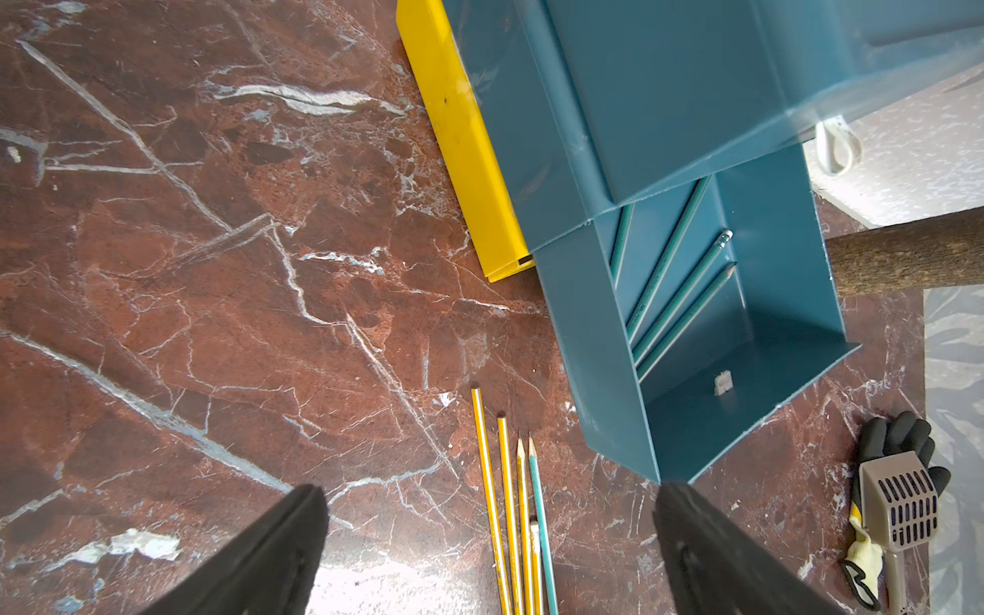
**Is the yellow drawer at (464, 160) located on the left relative to the gripper in this image?
A. Yes
B. No**
A

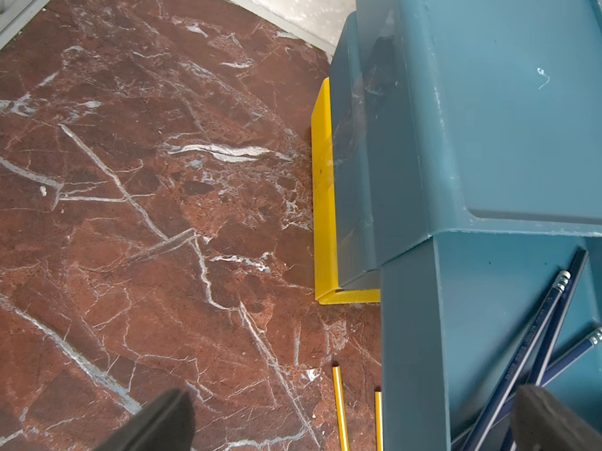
**Is the yellow drawer at (322, 203) located on the left relative to the gripper in this image?
A. No
B. Yes**
B

